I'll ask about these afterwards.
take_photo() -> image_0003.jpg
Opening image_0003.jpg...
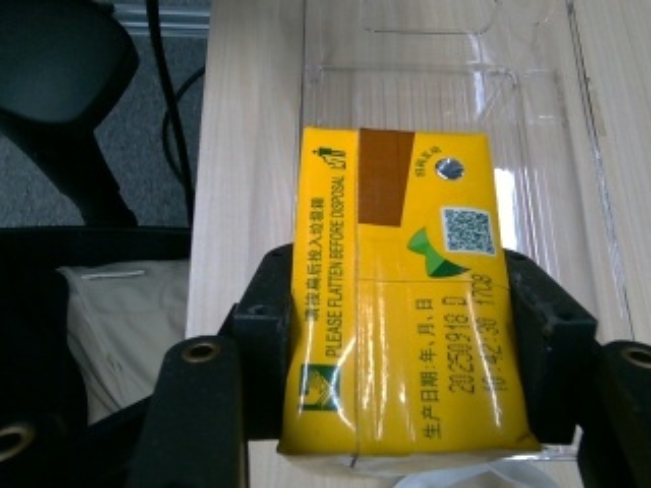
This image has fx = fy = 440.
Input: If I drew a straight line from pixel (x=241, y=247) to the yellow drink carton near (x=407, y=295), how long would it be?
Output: 0.229 m
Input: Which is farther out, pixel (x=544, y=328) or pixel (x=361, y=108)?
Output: Pixel (x=361, y=108)
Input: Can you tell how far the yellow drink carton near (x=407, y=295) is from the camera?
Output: 0.069 m
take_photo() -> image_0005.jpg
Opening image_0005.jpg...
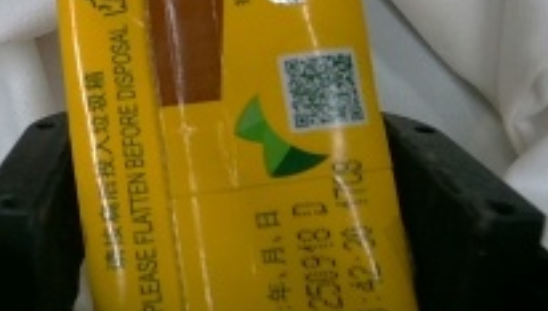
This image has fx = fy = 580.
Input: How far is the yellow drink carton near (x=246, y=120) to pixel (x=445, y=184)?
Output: 0.026 m
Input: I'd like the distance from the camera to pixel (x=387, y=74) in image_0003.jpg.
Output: 0.328 m
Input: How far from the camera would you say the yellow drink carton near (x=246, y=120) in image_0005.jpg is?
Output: 0.072 m
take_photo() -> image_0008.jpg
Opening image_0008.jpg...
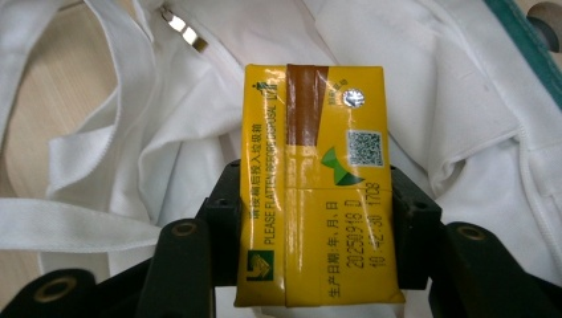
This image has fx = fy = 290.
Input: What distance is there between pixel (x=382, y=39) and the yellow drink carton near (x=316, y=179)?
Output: 0.140 m
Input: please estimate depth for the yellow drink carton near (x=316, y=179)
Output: 0.077 m
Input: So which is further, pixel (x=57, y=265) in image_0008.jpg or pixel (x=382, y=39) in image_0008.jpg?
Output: Pixel (x=382, y=39) in image_0008.jpg
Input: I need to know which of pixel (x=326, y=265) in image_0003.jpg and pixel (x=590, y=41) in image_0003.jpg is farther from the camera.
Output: Pixel (x=590, y=41) in image_0003.jpg
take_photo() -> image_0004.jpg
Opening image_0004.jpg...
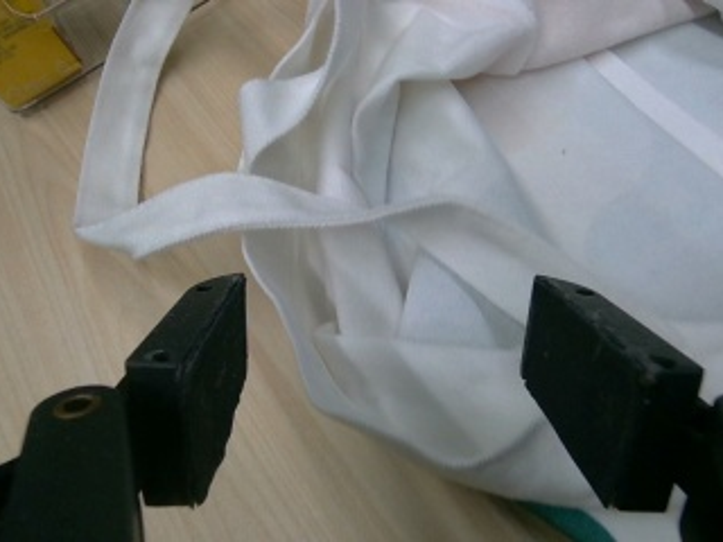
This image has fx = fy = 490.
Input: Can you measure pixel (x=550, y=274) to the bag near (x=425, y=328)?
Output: 0.039 m
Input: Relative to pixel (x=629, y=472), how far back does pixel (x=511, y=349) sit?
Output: 0.064 m
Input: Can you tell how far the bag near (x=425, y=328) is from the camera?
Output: 0.154 m
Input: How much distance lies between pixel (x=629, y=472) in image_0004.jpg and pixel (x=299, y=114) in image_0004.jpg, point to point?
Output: 0.128 m
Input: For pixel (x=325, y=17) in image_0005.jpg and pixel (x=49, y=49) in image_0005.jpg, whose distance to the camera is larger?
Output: Pixel (x=49, y=49) in image_0005.jpg
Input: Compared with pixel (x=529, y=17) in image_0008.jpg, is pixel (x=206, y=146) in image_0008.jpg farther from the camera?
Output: No
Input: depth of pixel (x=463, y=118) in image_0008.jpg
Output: 0.151 m
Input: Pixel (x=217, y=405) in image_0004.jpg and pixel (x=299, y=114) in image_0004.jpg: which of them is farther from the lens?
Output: Pixel (x=299, y=114) in image_0004.jpg
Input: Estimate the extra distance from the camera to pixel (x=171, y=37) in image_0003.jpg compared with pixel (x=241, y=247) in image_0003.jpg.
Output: 0.799 m
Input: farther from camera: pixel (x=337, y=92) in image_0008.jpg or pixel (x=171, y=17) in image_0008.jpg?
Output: Pixel (x=171, y=17) in image_0008.jpg
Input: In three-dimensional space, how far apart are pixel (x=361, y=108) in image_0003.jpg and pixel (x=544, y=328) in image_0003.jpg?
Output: 0.278 m
